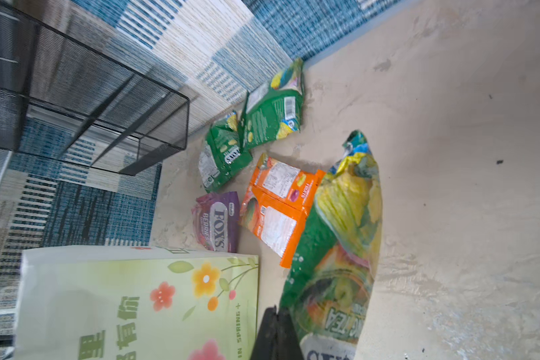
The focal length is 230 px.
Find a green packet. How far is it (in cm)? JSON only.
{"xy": [222, 158], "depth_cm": 47.9}
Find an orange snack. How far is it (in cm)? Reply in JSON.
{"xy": [280, 193], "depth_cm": 35.0}
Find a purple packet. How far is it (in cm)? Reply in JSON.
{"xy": [216, 211], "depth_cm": 42.2}
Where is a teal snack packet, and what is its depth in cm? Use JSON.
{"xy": [273, 104], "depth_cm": 39.3}
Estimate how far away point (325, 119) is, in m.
0.360
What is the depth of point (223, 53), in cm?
44.7
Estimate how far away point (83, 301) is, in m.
0.198
